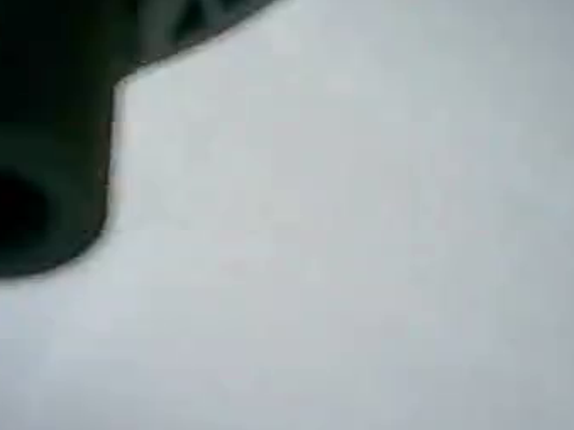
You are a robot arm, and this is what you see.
the depth at the point at column 190, row 386 in cm? -> around 19.3 centimeters
The point at column 515, row 415: less than 40 centimeters from camera? Yes or no? -> yes
How far is the point at column 144, row 149 from me, looking through this camera in cm? -> around 17.1 centimeters
Under 10 centimeters from the camera, the point at column 542, row 293? Yes or no? -> no
Depth ordering question: the point at column 337, row 341 in front of the point at column 515, row 41 relative to the camera? Yes or no? -> no
Give the depth of the point at column 104, row 429 relative to the camera. [cm] -> around 19.7 centimeters
